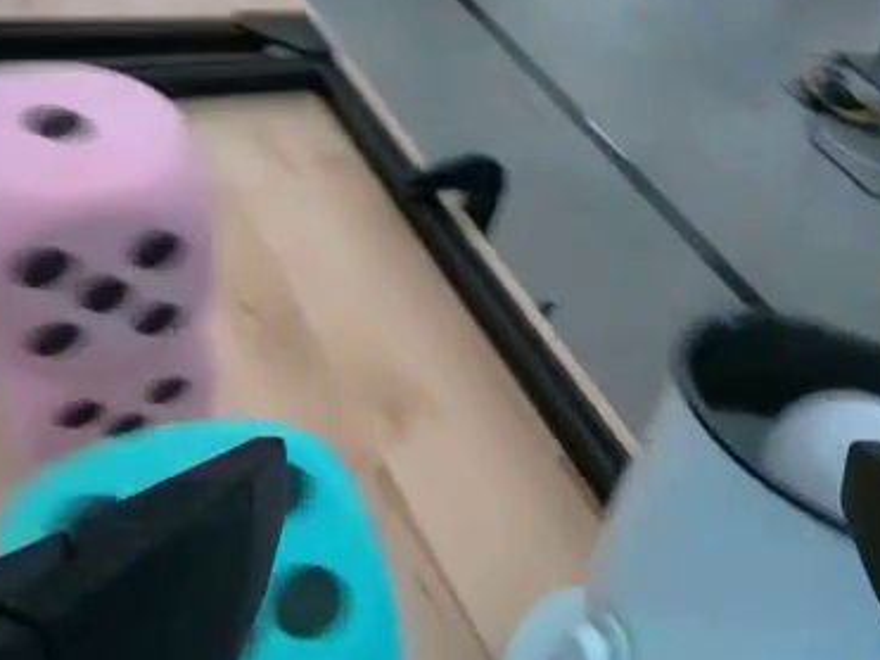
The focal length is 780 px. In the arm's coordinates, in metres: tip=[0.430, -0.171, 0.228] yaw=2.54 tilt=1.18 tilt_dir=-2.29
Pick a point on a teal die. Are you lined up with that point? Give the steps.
Teal die: at (319, 604)
Going straight down, the gripper lands: below the image
Offset right in the image ≈ -0.030 m
Offset up in the image ≈ 0.015 m
Image right, in the arm's axes = (cos(yaw), sin(yaw)) = (cos(2.54), sin(2.54)) = (-0.824, 0.566)
Image up, in the arm's axes = (-sin(yaw), cos(yaw)) = (-0.566, -0.824)
Move = offset right × image right + offset up × image up = -0.030 × (-0.824, 0.566) + 0.015 × (-0.566, -0.824) = (0.016, -0.029) m
Goal = tip + move = (0.430, -0.171) + (0.016, -0.029) = (0.446, -0.200) m
Distance to move = √(0.016² + (-0.029)²) = 0.033 m
Lined up (within 0.02 m)? 0.033 ≥ 0.02, so no
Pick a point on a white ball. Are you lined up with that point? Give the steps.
White ball: at (814, 435)
Going straight down, the gripper lands: below the image
Offset right in the image ≈ 0.100 m
Offset up in the image ≈ 0.073 m
Image right, in the arm's axes = (cos(yaw), sin(yaw)) = (cos(2.54), sin(2.54)) = (-0.824, 0.566)
Image up, in the arm's axes = (-sin(yaw), cos(yaw)) = (-0.566, -0.824)
Move = offset right × image right + offset up × image up = 0.100 × (-0.824, 0.566) + 0.073 × (-0.566, -0.824) = (-0.124, -0.004) m
Goal = tip + move = (0.430, -0.171) + (-0.124, -0.004) = (0.306, -0.175) m
Distance to move = √((-0.124)² + (-0.004)²) = 0.124 m
Lined up (within 0.02 m)? 0.124 ≥ 0.02, so no
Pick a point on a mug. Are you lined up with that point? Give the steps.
Mug: at (779, 561)
Going straight down, the gripper lands: below the image
Offset right in the image ≈ 0.074 m
Offset up in the image ≈ 0.029 m
Image right, in the arm's axes = (cos(yaw), sin(yaw)) = (cos(2.54), sin(2.54)) = (-0.824, 0.566)
Image up, in the arm's axes = (-sin(yaw), cos(yaw)) = (-0.566, -0.824)
Move = offset right × image right + offset up × image up = 0.074 × (-0.824, 0.566) + 0.029 × (-0.566, -0.824) = (-0.077, 0.018) m
Goal = tip + move = (0.430, -0.171) + (-0.077, 0.018) = (0.353, -0.153) m
Distance to move = √((-0.077)² + 0.018²) = 0.079 m
Lined up (within 0.02 m)? 0.079 ≥ 0.02, so no
